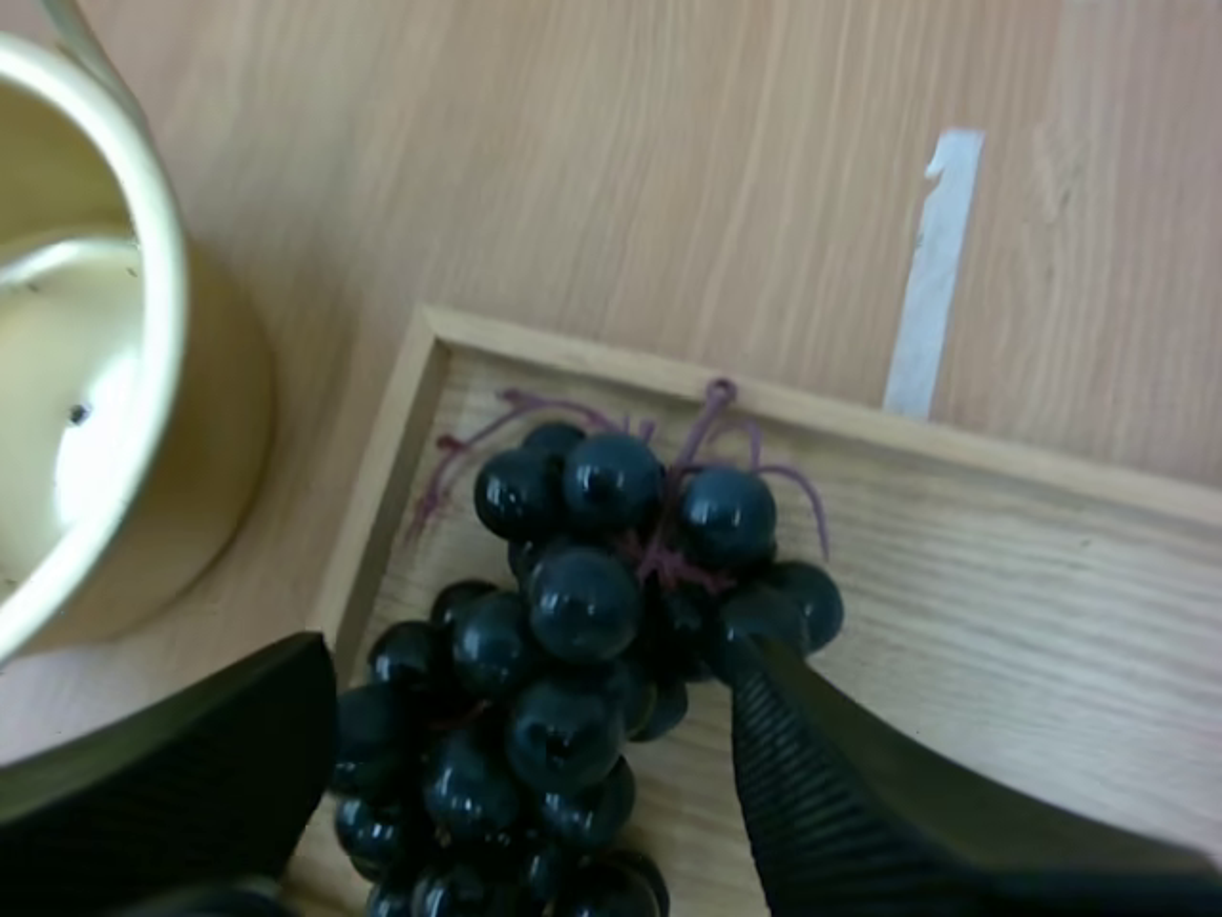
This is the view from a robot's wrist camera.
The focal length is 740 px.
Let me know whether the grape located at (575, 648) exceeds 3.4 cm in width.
no
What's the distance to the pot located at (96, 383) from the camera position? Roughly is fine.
roughly 23 cm
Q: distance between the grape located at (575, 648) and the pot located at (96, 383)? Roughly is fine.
roughly 19 cm
